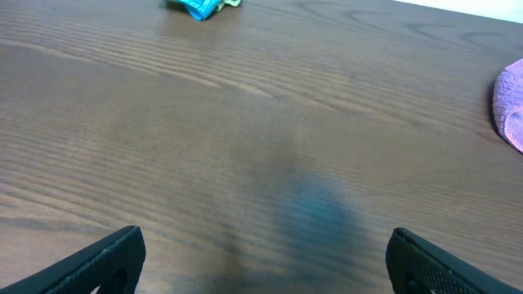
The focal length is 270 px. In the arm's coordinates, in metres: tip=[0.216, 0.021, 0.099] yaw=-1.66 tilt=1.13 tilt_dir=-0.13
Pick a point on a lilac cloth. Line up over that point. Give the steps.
Lilac cloth: pixel (507, 107)
Going straight down, the gripper lands: below the image
Error right in the image ≈ 0.323 m
Error up in the image ≈ 0.221 m
Image right, in the arm's axes = (cos(yaw), sin(yaw)) = (cos(-1.66), sin(-1.66)) = (-0.089, -0.996)
Image up, in the arm's axes = (-sin(yaw), cos(yaw)) = (0.996, -0.089)
Move = error right × image right + error up × image up = 0.323 × (-0.089, -0.996) + 0.221 × (0.996, -0.089) = (0.191, -0.341) m
Goal = tip + move = (0.216, 0.021) + (0.191, -0.341) = (0.407, -0.320) m
Length of the move = √(0.191² + (-0.341)²) = 0.391 m
Lined up to begin with (within 0.02 m)? 0.391 ≥ 0.02, so no
